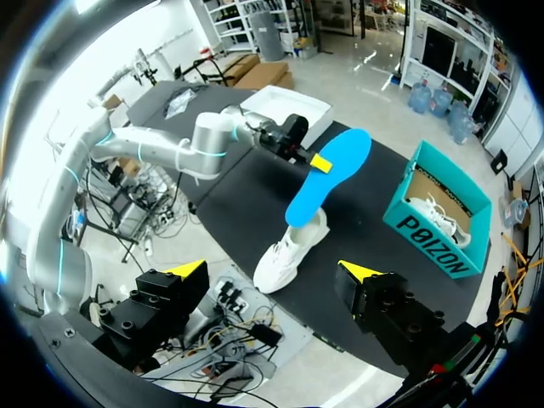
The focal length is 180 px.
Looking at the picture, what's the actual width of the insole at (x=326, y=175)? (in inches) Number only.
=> 2.8
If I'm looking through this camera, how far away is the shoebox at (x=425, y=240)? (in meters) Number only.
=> 0.385
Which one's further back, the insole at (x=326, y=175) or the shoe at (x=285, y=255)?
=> shoe
